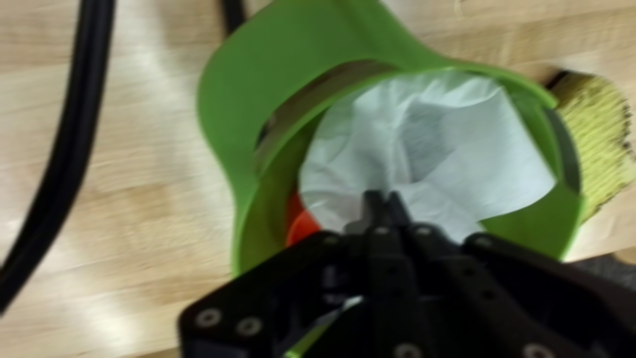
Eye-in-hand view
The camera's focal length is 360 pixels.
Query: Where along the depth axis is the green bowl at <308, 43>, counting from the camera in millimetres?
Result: 133 millimetres
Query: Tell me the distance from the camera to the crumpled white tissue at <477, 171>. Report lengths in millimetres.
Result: 187 millimetres
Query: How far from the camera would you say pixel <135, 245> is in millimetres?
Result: 248 millimetres
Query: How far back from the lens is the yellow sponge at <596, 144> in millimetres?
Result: 255 millimetres
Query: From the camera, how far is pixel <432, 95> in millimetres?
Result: 173 millimetres
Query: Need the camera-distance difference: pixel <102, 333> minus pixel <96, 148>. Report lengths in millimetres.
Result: 64 millimetres
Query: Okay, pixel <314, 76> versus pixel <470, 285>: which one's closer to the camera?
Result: pixel <470, 285>
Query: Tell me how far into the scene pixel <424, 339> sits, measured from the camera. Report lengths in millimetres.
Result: 73 millimetres
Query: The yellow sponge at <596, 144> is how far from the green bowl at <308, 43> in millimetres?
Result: 234 millimetres
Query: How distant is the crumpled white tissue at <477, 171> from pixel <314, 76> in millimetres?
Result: 105 millimetres
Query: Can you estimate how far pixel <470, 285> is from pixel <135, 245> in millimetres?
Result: 226 millimetres
